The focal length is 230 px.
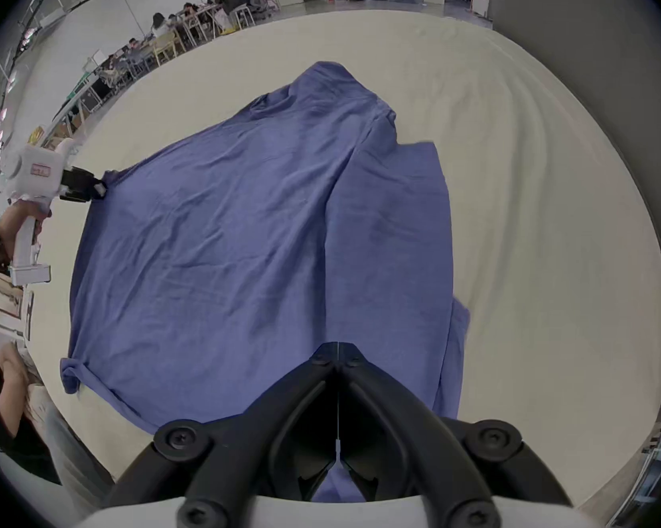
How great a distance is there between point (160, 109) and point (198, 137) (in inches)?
11.91

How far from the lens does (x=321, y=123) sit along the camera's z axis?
245 millimetres

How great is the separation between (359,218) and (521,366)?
0.640ft

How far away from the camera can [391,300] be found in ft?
0.551

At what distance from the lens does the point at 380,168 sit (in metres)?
0.210

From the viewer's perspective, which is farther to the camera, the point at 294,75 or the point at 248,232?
the point at 294,75

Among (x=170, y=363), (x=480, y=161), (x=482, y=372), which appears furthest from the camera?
(x=480, y=161)

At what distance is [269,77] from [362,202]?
0.346 meters

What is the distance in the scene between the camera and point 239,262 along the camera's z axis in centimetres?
19.7

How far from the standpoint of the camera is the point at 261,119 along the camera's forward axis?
0.875 feet

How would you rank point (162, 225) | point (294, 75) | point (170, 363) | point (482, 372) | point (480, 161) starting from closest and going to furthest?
point (482, 372) → point (170, 363) → point (480, 161) → point (162, 225) → point (294, 75)

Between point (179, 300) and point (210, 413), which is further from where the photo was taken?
point (179, 300)

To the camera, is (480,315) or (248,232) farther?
(248,232)

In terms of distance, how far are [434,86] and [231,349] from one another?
0.432 metres

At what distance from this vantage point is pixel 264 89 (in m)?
0.301

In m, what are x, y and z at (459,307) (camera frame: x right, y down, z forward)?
(0.101, 0.035, 0.158)

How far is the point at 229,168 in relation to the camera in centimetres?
24.0

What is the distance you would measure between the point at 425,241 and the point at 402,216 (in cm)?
3.0

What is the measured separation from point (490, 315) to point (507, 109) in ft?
1.084

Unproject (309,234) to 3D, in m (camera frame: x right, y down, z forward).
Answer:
(-0.018, -0.025, 0.195)

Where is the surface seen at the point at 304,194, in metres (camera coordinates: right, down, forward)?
(-0.026, -0.066, 0.211)

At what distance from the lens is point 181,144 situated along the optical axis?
0.927ft

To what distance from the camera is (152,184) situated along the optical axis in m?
0.262
